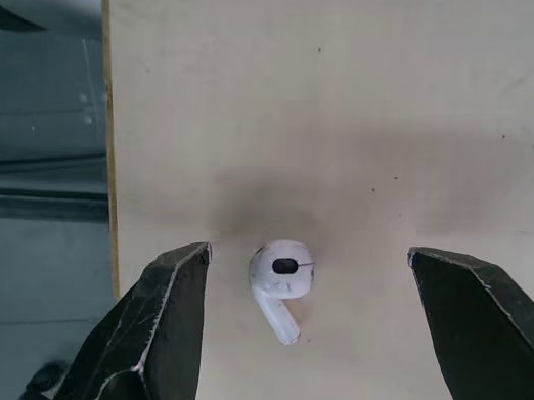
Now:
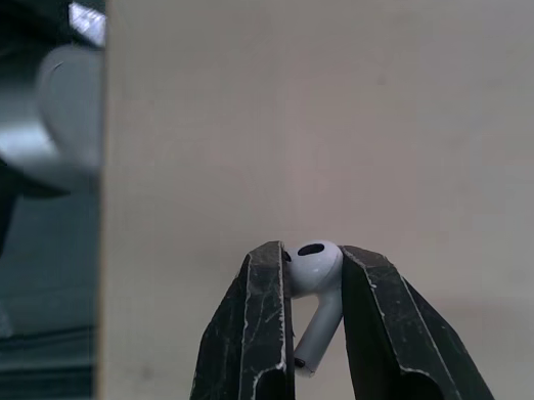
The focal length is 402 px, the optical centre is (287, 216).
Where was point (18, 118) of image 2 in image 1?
out of view
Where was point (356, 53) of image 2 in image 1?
out of view
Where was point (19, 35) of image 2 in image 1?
out of view
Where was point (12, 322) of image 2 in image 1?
out of view
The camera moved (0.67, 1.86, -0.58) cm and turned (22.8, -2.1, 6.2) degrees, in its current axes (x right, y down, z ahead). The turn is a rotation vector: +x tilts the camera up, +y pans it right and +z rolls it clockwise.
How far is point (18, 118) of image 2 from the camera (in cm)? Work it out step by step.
In image 1: out of view, so can't triangulate
Estimated depth ≈ 21.3 cm
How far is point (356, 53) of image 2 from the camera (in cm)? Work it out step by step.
In image 1: out of view, so can't triangulate
Estimated depth ≈ 10.8 cm
